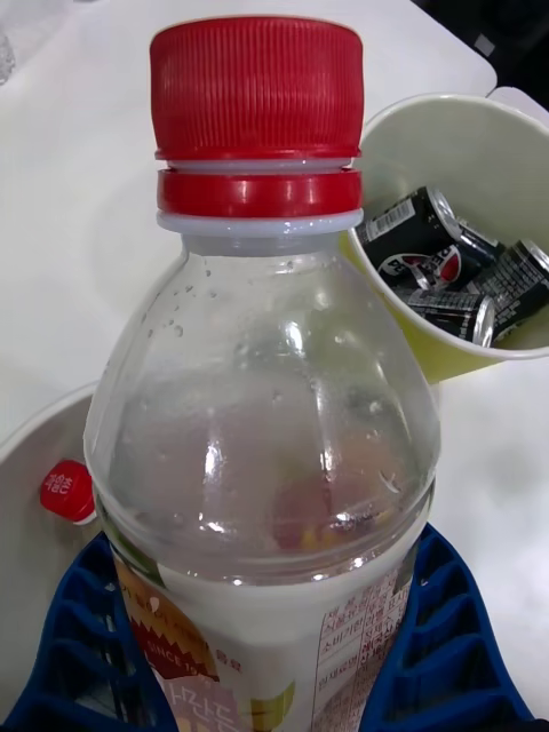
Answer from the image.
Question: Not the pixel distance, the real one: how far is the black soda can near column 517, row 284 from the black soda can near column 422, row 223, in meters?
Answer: 0.089 m

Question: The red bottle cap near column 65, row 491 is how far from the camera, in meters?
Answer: 0.268 m

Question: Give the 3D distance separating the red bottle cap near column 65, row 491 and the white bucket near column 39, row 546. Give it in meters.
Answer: 0.051 m

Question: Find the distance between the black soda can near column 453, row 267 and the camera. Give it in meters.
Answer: 0.404 m

